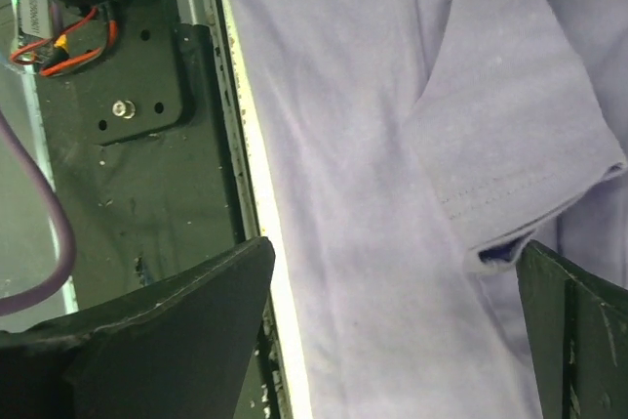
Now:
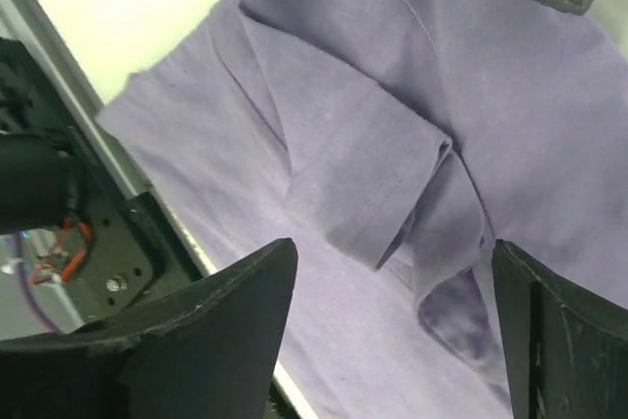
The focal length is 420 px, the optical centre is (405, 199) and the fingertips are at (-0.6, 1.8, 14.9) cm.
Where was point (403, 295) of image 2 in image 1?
[472, 269]
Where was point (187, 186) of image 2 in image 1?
[279, 47]
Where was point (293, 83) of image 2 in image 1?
[485, 5]
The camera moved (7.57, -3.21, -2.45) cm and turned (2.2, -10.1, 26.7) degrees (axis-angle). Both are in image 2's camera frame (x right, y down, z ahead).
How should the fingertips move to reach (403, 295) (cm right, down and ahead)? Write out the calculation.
Match in image 1: (472, 269)
Lens distortion: small
Without the rotation = (472, 269) rotated by (-2.2, 10.1, -26.7) degrees = (579, 232)
Parallax in x = 579 - 403 = 176 px
Pixels from centre = 579 - 405 = 174 px
Depth = (focal length * move right - pixels from centre * move ahead) / parallax = (420 * 7.57 - 174 * (-2.45)) / 176 = (3179.4 - (-426.3)) / 176 = 3605.7 / 176 = 20.5 cm
Right of the camera = (x - centre x) * depth / focal length = (403 - 405) * 20.5 / 420 = -0.1 cm
Down from the camera = (y - centre y) * depth / focal length = (295 - 199) * 20.5 / 420 = 4.7 cm
From the fingertips = (right, down, depth) - fingertips = (-0.1, 4.7, 20.5) - (-0.6, 1.8, 14.9) = (0.5, 2.9, 5.6) cm
Between the fingers? no
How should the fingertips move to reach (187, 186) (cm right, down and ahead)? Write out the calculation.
Match in image 1: (279, 47)
Lens distortion: small
Without the rotation = (279, 47) rotated by (-2.2, 10.1, -26.7) degrees = (307, 123)
Parallax in x = 307 - 187 = 120 px
Pixels from centre = 307 - 405 = -98 px
Depth = (focal length * move right - pixels from centre * move ahead) / parallax = (420 * 7.57 - (-98) * (-2.45)) / 120 = (3179.4 - 240.1) / 120 = 2939.3 / 120 = 24.5 cm
Right of the camera = (x - centre x) * depth / focal length = (187 - 405) * 24.5 / 420 = -12.7 cm
Down from the camera = (y - centre y) * depth / focal length = (186 - 199) * 24.5 / 420 = -0.8 cm
From the fingertips = (right, down, depth) - fingertips = (-12.7, -0.8, 24.5) - (-0.6, 1.8, 14.9) = (-12.1, -2.6, 9.6) cm
Between the fingers? no
